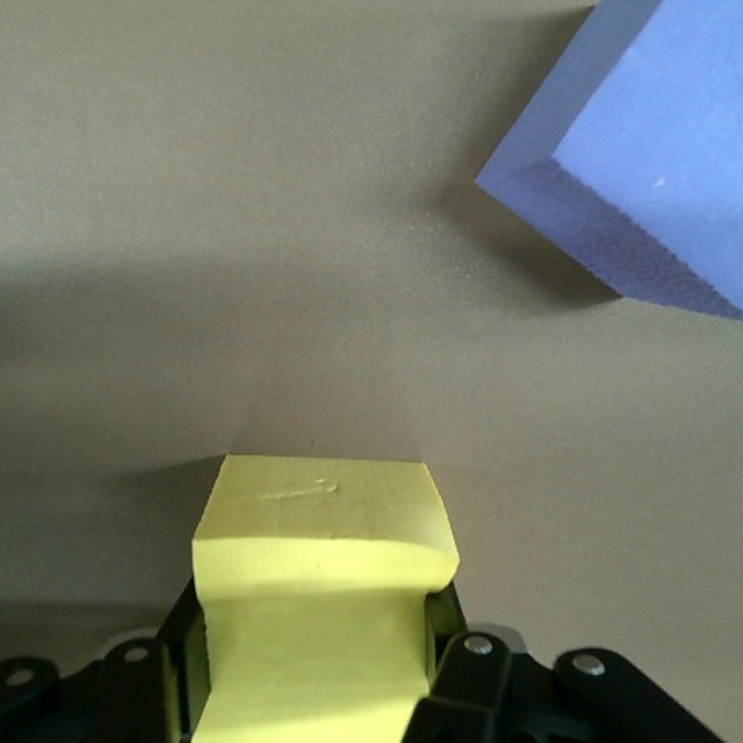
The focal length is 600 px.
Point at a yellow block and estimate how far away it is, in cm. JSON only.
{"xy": [321, 556], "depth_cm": 13.3}
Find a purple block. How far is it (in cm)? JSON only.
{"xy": [678, 154], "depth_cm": 11.8}
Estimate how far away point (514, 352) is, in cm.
18.6
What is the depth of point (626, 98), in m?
0.12
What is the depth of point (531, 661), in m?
0.12
